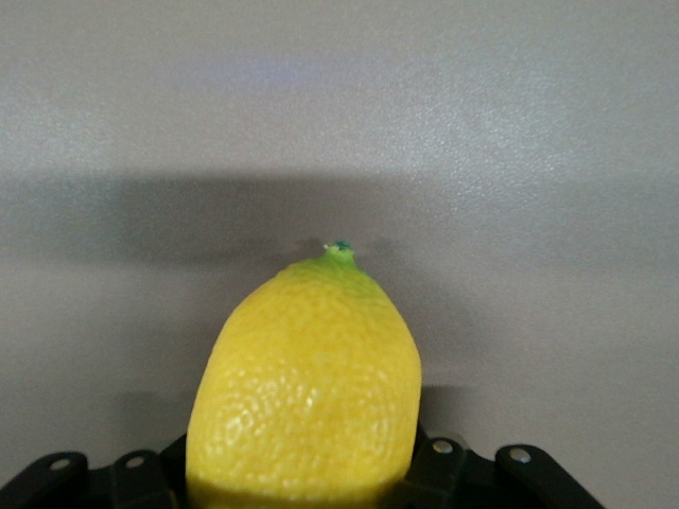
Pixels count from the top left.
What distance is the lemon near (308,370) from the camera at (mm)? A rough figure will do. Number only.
93
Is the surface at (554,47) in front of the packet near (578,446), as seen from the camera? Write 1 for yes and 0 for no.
Packet not visible.
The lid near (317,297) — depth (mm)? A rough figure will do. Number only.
Not in this picture.
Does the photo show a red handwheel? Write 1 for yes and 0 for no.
0
